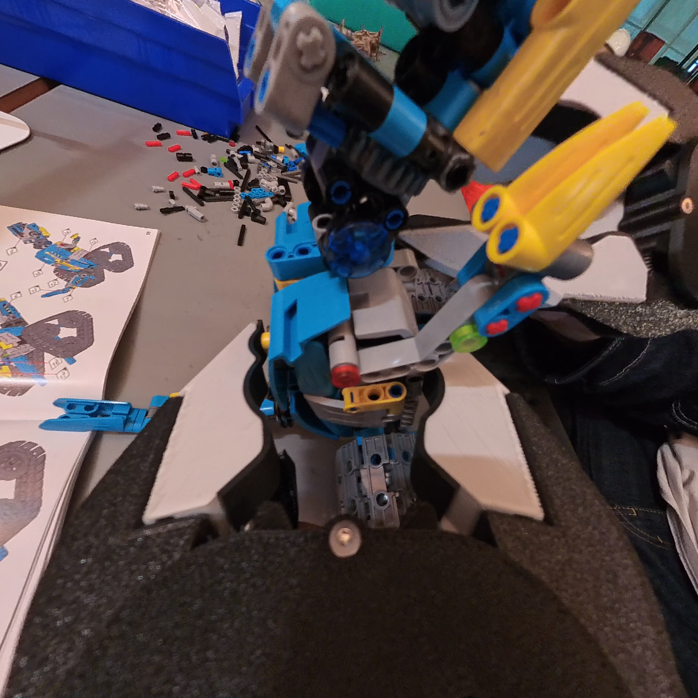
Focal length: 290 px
<question>Which lies at the greater depth: the surface at (x=622, y=464) or the surface at (x=646, y=180)? Answer in a sentence.</question>
<answer>Between the surface at (x=622, y=464) and the surface at (x=646, y=180), the one lying at greater depth is the surface at (x=622, y=464).</answer>
<question>Report the depth value at the surface at (x=319, y=490). Answer in a sentence.</question>
<answer>The distance between the lens and the surface at (x=319, y=490) is 8in.</answer>
<question>Based on this photo, what's the distance between the surface at (x=525, y=391) and the surface at (x=674, y=262)? Answer in a sentence.</question>
<answer>The real-world distance between the surface at (x=525, y=391) and the surface at (x=674, y=262) is approximately 7in.</answer>
<question>Which is more close to camera, the surface at (x=27, y=61) or the surface at (x=674, y=262)? Answer in a sentence.</question>
<answer>Between the surface at (x=27, y=61) and the surface at (x=674, y=262), the lens is nearest to the surface at (x=674, y=262).</answer>
<question>Range to the surface at (x=525, y=391)? Tell me briefly.</question>
<answer>The surface at (x=525, y=391) is at a depth of 11in.</answer>
<question>How far off is the surface at (x=646, y=180) from the surface at (x=27, y=61)? Answer in a sentence.</question>
<answer>The distance separating the surface at (x=27, y=61) and the surface at (x=646, y=180) is roughly 23in.</answer>
